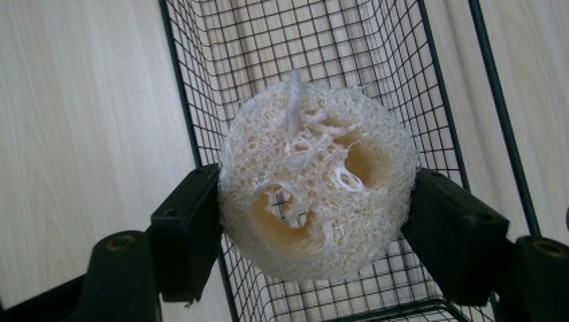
### With respect to the camera, is the pale round loofah sponge at x=318, y=160 moved farther or closer when it's brought to the basket at x=354, y=43?
[a] closer
[b] farther
[b]

### For reaching the pale round loofah sponge at x=318, y=160, does the basket at x=354, y=43 go up or down in the picture?
[a] down
[b] up
[a]

### From what you can see, is the pale round loofah sponge at x=318, y=160 too wide to fit between fingers opened to 3 centimetres?
[a] Yes
[b] No
[a]

